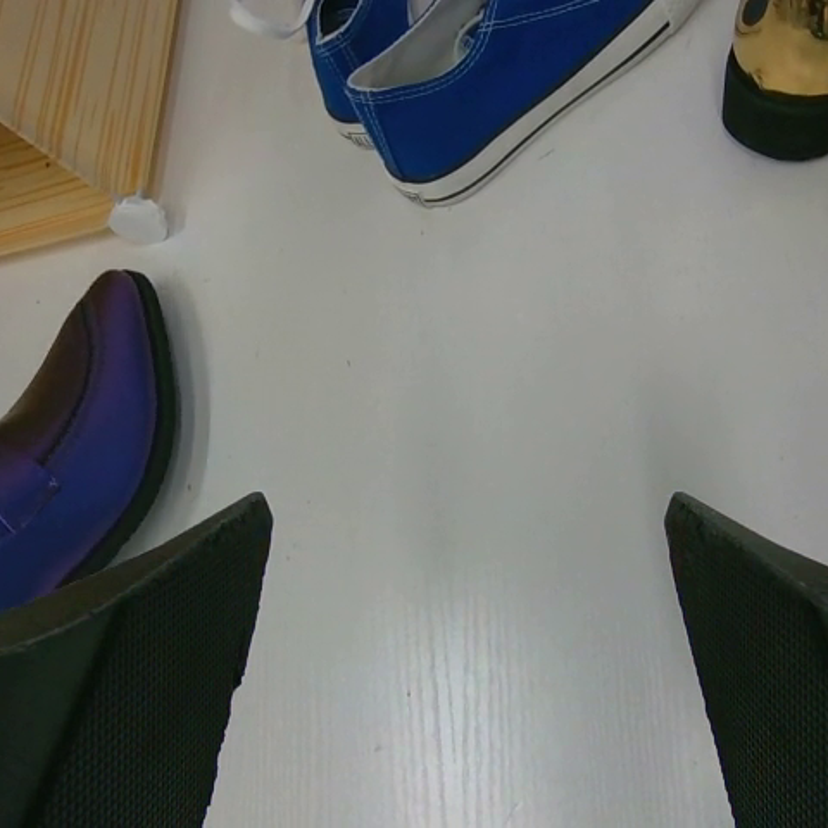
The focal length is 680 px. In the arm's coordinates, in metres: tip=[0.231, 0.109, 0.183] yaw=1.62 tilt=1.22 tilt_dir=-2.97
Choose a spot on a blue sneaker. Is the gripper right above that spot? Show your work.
Blue sneaker: pixel (482, 73)
Where the gripper would land: (593, 580)
Gap right in the picture ≈ -0.032 m
Gap up in the picture ≈ 0.253 m
Picture right, in the arm's axes = (cos(yaw), sin(yaw)) = (cos(1.62), sin(1.62)) = (-0.049, 0.999)
Picture up, in the arm's axes = (-sin(yaw), cos(yaw)) = (-0.999, -0.049)
Move = gap right × picture right + gap up × picture up = -0.032 × (-0.049, 0.999) + 0.253 × (-0.999, -0.049) = (-0.251, -0.044) m
New position = tip + move = (0.231, 0.109) + (-0.251, -0.044) = (-0.020, 0.065) m
Distance to move = √((-0.251)² + (-0.044)²) = 0.255 m
Lined up (within 0.02 m)? 0.255 ≥ 0.02, so no
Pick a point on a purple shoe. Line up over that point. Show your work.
Purple shoe: pixel (37, 499)
Where the gripper would land: (593, 580)
Gap right in the picture ≈ -0.259 m
Gap up in the picture ≈ 0.042 m
Picture right, in the arm's axes = (cos(yaw), sin(yaw)) = (cos(1.62), sin(1.62)) = (-0.049, 0.999)
Picture up, in the arm's axes = (-sin(yaw), cos(yaw)) = (-0.999, -0.049)
Move = gap right × picture right + gap up × picture up = -0.259 × (-0.049, 0.999) + 0.042 × (-0.999, -0.049) = (-0.029, -0.261) m
New position = tip + move = (0.231, 0.109) + (-0.029, -0.261) = (0.202, -0.152) m
Distance to move = √((-0.029)² + (-0.261)²) = 0.263 m
Already lined up (within 0.02 m)? 0.263 ≥ 0.02, so no
